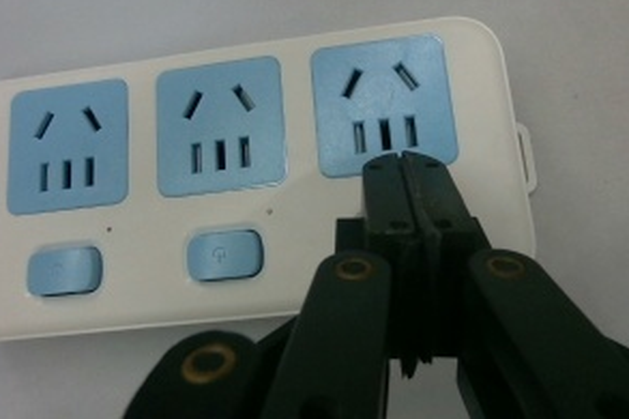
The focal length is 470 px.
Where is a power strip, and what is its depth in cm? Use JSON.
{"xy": [134, 188], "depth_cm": 12.0}
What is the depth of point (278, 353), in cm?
6.2
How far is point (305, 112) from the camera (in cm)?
11.9
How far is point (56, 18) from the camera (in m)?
0.168
